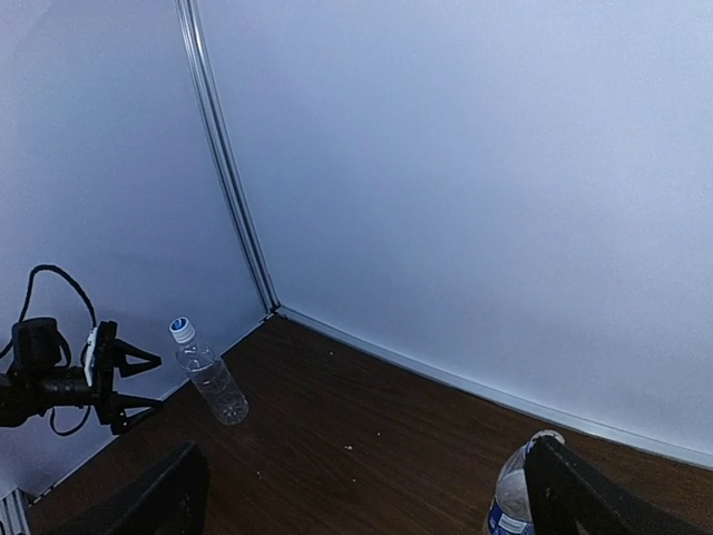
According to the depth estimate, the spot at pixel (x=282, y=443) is 52.9 cm from the camera.
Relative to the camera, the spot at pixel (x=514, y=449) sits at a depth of 45.6 cm.
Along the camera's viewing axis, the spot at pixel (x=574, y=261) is 38.8 cm out.
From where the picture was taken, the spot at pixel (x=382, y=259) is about 58.6 cm away.
